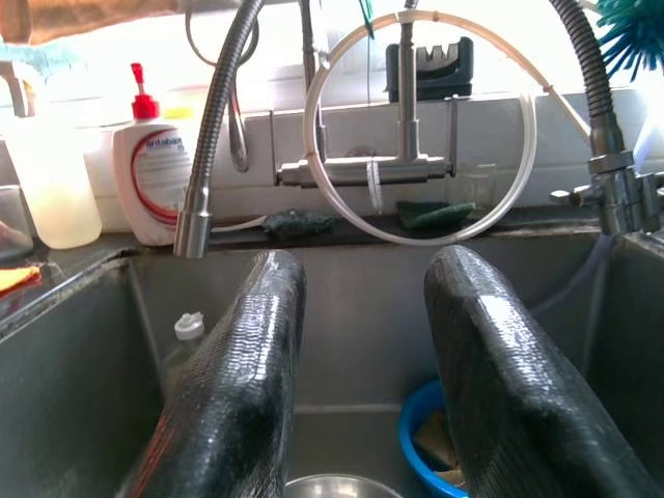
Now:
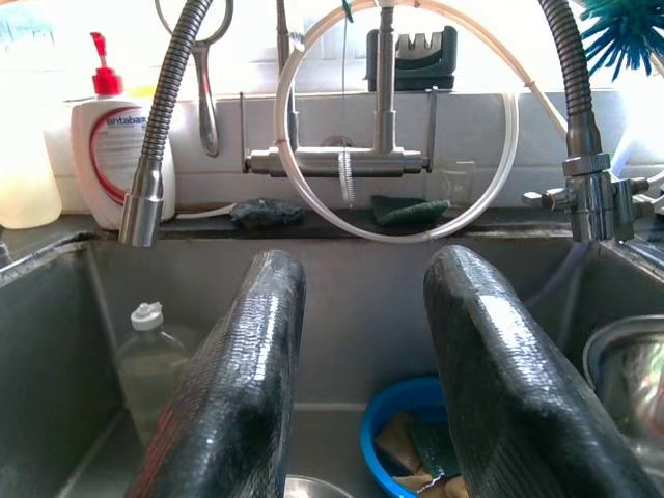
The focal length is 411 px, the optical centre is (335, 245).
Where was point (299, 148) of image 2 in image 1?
[327, 160]
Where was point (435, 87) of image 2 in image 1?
[455, 95]
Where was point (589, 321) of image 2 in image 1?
[618, 313]
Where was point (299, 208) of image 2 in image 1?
[328, 216]
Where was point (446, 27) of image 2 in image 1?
[462, 38]
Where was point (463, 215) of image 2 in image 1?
[487, 216]
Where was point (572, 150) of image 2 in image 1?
[596, 150]
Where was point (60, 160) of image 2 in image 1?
[100, 181]
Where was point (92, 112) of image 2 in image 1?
[133, 136]
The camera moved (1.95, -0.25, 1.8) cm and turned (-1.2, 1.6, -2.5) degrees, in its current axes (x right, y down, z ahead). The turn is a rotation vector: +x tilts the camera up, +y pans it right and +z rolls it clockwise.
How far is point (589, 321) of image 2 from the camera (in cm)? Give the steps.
Same point in image 1: (618, 313)
Lens distortion: small
Without the rotation = (618, 313) rotated by (1.2, -1.6, 2.5) degrees = (598, 315)
Disparity in x = 598 - 589 = 9 px, too small to triangulate
Estimated depth ≈ 38.7 cm
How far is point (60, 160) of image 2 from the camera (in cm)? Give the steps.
Same point in image 1: (100, 181)
Lens distortion: small
Without the rotation = (100, 181) rotated by (1.2, -1.6, 2.5) degrees = (87, 160)
Disparity in x = 87 - 60 = 27 px
Pixels from centre = 87 - 335 = -248 px
Depth = (focal length * move right - pixels from centre * move ahead) / disparity = (411 * 1.95 - (-248) * 1.8) / 27 = (801.45 - (-446.4)) / 27 = 1247.85 / 27 = 46.2 cm
